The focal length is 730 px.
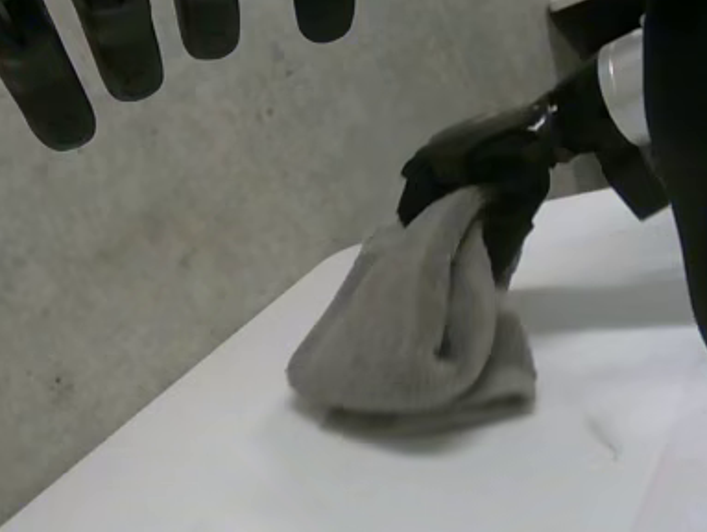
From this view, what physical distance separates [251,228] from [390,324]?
45.4 centimetres

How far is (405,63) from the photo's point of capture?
1221 mm

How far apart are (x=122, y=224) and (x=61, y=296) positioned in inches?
4.18

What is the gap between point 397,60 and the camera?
120.3 cm

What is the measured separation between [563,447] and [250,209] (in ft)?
1.942

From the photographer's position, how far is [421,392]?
0.467 metres

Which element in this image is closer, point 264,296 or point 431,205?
point 431,205

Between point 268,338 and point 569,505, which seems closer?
point 569,505

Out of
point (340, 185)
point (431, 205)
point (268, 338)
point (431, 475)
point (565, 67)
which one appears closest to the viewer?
point (431, 475)

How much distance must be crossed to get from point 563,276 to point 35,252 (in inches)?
19.27

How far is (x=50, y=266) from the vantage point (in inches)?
27.63

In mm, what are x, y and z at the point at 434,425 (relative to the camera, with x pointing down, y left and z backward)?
(106, -54, -477)

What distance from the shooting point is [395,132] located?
3.846 ft

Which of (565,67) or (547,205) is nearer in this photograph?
(547,205)

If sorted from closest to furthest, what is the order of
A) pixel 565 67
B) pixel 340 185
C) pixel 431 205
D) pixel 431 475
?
pixel 431 475
pixel 431 205
pixel 340 185
pixel 565 67

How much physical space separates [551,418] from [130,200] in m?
0.527

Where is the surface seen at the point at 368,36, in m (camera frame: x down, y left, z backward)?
(-0.358, -0.023, -1.148)

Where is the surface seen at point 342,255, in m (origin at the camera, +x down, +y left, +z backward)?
(-0.013, 0.015, -0.981)

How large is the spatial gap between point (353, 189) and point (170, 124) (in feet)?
1.042

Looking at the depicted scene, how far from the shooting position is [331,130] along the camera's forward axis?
105.2cm

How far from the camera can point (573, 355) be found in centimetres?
48.9

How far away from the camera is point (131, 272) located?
2.530 ft

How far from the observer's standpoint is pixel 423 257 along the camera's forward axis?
1.597 ft
